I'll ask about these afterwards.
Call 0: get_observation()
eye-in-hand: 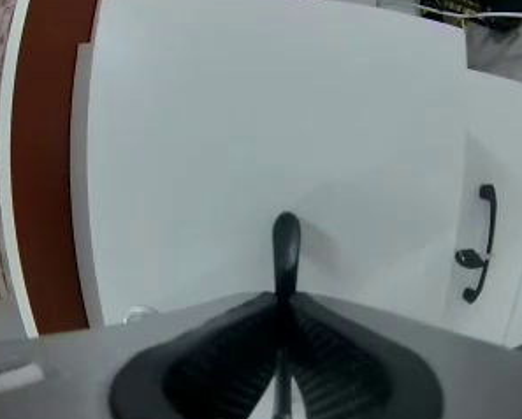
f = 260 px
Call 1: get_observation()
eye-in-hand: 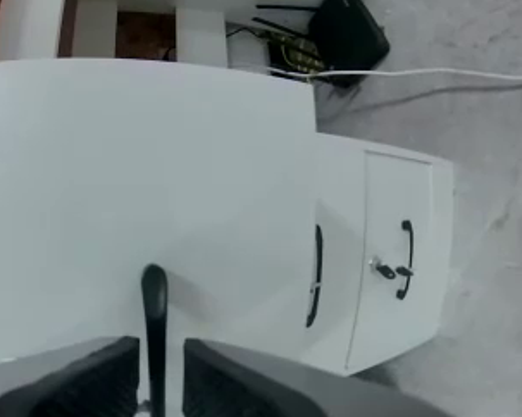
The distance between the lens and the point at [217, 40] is 70.7cm.
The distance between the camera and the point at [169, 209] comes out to 10.4cm.
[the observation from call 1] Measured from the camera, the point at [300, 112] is 13.1cm away.
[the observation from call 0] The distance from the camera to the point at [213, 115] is 10.7cm.
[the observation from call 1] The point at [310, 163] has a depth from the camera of 13.5cm.
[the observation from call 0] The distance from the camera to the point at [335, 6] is 9.2cm.
